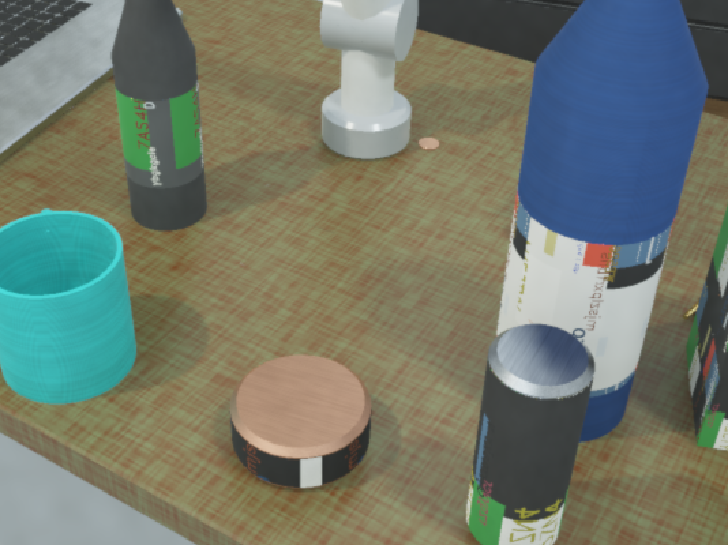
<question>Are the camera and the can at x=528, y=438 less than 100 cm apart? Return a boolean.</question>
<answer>True</answer>
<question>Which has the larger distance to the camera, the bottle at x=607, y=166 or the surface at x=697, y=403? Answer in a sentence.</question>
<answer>Comparing how far the bottle at x=607, y=166 and the surface at x=697, y=403 are from the camera, the farther is the surface at x=697, y=403.</answer>
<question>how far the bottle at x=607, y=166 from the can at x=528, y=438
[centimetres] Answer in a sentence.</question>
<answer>The can at x=528, y=438 lies at a distance from the bottle at x=607, y=166 of about 14.2 cm.</answer>
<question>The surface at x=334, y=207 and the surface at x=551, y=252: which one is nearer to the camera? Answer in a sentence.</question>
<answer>Weighing the surface at x=334, y=207 against the surface at x=551, y=252 for camera distance, the nearer is the surface at x=551, y=252.</answer>
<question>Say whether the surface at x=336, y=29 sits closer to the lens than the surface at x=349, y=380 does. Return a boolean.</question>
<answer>False</answer>
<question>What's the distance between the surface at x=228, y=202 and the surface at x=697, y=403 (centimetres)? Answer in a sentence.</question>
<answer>Between the surface at x=228, y=202 and the surface at x=697, y=403, the distance is 39.0 cm.</answer>
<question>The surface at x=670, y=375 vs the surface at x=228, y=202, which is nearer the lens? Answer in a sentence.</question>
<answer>When the surface at x=670, y=375 and the surface at x=228, y=202 are compared by distance to the camera, the closer is the surface at x=670, y=375.</answer>
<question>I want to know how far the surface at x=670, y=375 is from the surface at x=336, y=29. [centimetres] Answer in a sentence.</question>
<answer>The segment joining the surface at x=670, y=375 and the surface at x=336, y=29 has a length of 37.0 cm.</answer>
